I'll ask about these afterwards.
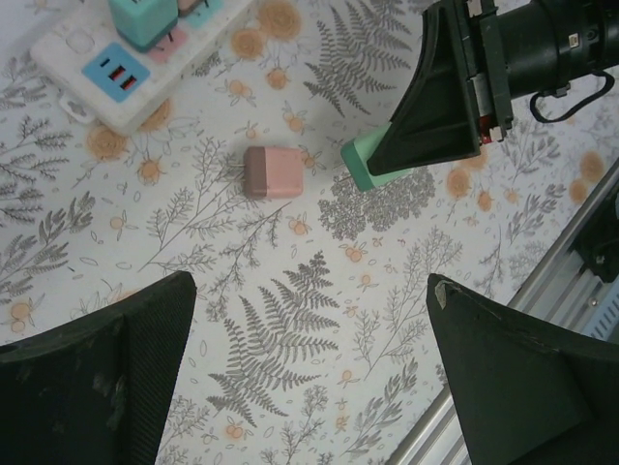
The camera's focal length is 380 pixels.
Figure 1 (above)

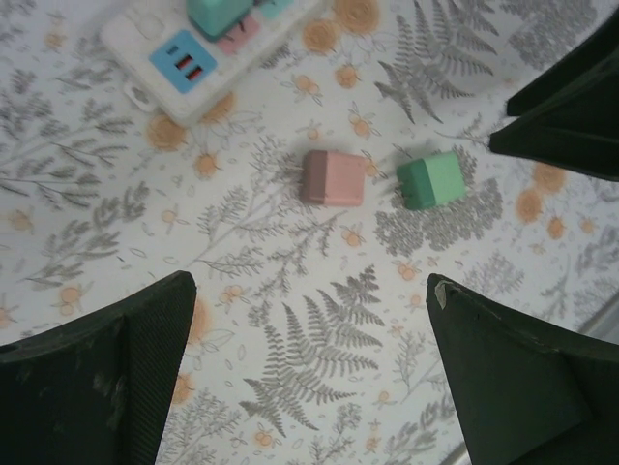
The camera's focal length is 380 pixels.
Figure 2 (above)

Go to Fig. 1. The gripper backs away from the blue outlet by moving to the right.
